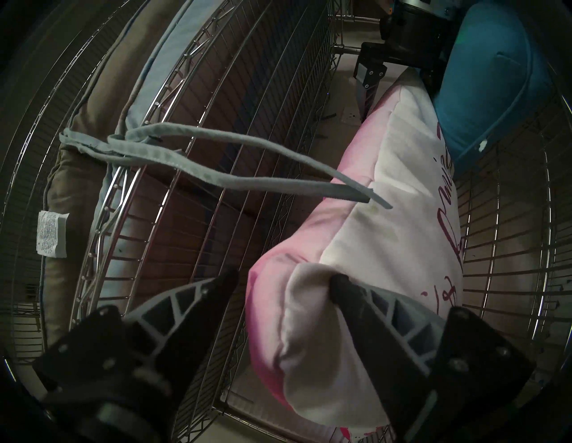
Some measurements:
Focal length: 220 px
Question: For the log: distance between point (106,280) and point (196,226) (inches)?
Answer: 5.1

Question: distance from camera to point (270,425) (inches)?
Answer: 19.2

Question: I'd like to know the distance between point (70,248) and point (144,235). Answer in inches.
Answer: 4.6

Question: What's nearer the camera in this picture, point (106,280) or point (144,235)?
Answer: point (106,280)

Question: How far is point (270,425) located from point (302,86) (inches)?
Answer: 34.0

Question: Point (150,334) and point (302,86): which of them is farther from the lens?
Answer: point (302,86)

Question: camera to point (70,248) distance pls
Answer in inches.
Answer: 8.4

